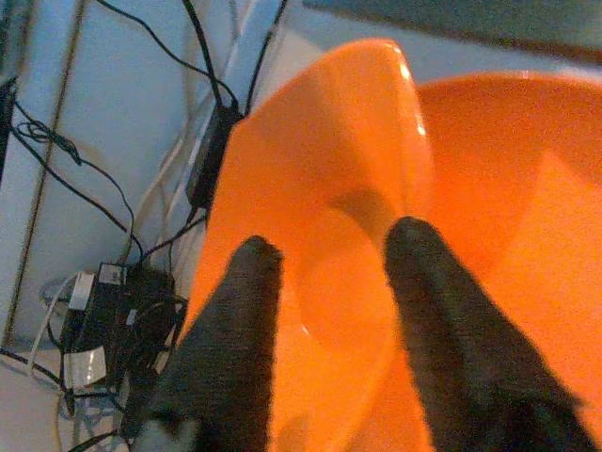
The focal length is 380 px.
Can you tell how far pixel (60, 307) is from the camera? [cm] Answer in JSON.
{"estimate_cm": 55.0}
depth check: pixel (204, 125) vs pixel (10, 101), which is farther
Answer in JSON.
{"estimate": "pixel (204, 125)"}
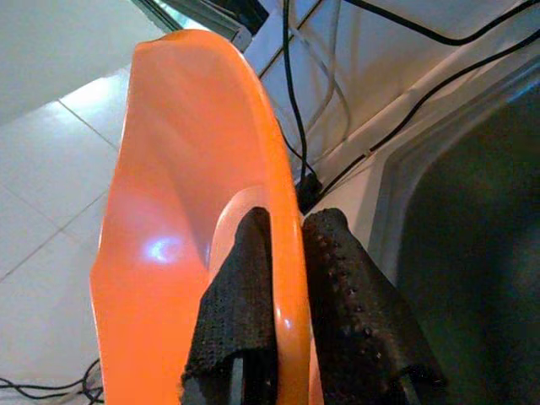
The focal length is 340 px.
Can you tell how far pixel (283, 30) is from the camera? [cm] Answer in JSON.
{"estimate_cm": 39.0}
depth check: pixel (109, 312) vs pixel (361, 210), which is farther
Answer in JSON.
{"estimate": "pixel (361, 210)"}
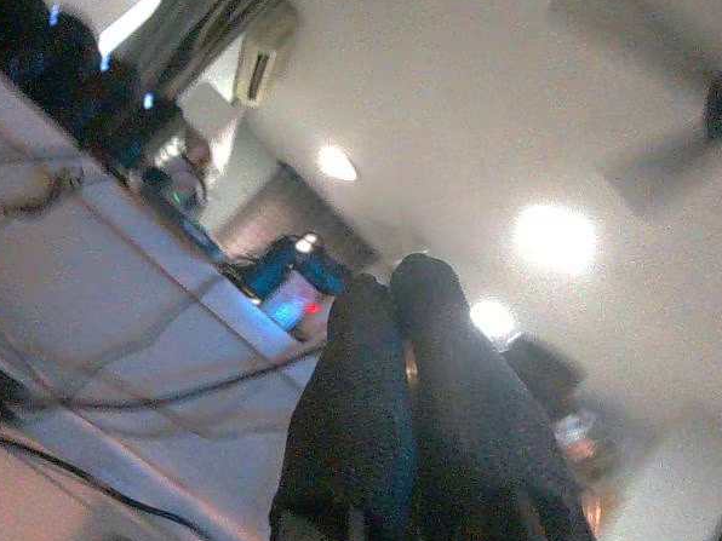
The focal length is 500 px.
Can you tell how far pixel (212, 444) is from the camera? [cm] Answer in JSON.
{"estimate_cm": 52.8}
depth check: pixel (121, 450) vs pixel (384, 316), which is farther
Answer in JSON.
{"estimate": "pixel (121, 450)"}
